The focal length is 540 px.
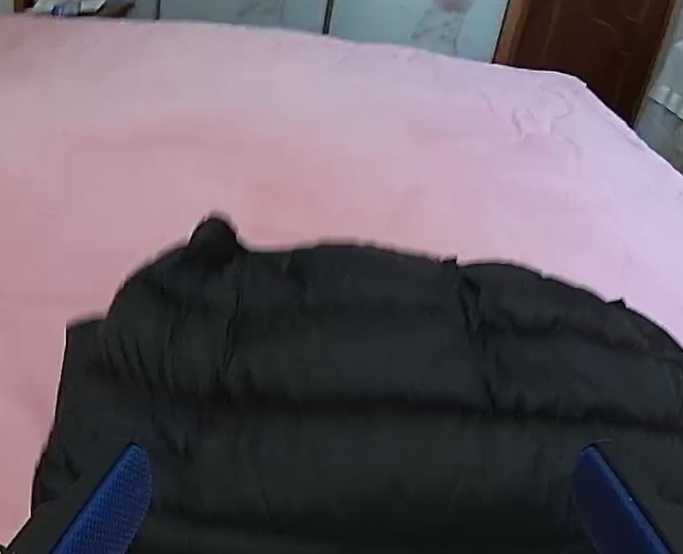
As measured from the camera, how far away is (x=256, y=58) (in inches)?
47.60

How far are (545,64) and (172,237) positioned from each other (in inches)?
108.19

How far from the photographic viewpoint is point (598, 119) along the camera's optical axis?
3.923 feet

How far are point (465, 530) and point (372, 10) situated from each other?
2.14m

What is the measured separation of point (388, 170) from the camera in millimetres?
804

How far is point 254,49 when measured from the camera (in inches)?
49.99

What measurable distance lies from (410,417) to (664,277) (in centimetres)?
55.2

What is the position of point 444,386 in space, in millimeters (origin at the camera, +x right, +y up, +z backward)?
(62, -66, -321)

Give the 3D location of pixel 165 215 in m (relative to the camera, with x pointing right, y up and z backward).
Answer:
(-0.215, 0.076, -0.637)

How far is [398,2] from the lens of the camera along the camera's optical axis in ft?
6.54

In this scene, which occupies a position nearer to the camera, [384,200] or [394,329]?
[394,329]

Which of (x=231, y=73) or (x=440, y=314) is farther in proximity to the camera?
(x=231, y=73)

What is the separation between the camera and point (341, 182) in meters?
0.75

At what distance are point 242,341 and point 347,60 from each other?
1.11 m

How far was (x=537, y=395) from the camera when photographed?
31.6cm

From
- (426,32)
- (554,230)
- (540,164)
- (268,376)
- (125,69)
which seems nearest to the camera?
(268,376)

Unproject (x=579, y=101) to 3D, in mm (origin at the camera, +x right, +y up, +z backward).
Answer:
(627, 472, -1295)

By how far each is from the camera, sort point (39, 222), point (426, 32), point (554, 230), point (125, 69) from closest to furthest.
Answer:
point (39, 222) < point (554, 230) < point (125, 69) < point (426, 32)

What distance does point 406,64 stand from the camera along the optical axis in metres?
1.34

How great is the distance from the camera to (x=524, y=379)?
0.33 meters

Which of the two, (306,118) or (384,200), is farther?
(306,118)

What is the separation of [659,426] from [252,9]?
219.3 cm

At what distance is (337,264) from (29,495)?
0.974ft
